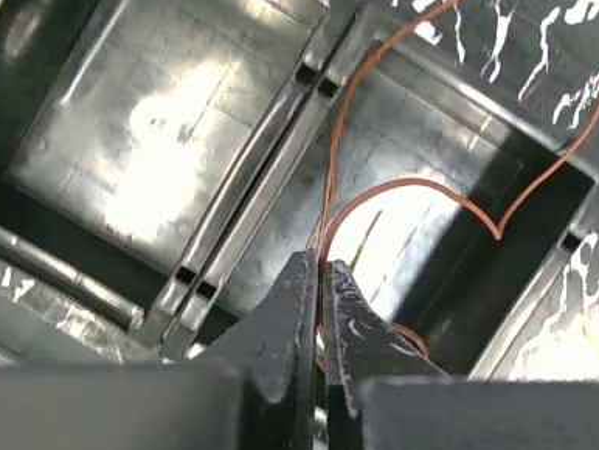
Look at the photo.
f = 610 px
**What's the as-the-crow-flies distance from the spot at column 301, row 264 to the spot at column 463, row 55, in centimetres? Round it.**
20

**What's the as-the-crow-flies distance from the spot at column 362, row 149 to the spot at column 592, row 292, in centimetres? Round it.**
14

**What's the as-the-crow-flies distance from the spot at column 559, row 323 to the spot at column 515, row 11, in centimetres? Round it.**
16

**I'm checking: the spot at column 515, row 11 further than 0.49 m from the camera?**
No.

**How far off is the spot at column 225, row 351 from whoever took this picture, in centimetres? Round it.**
9

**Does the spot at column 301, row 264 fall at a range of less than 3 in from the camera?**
No.

